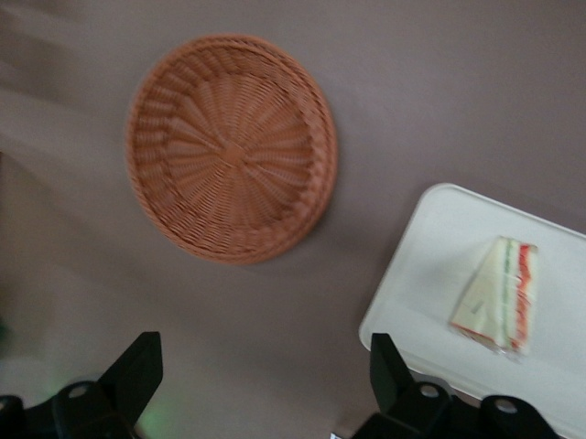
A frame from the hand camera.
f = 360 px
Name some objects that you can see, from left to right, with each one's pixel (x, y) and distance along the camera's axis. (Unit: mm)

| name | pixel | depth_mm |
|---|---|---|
| brown wicker basket | [232, 147] | 503 |
| white plastic tray | [451, 228] | 474 |
| wrapped sandwich | [496, 308] | 410 |

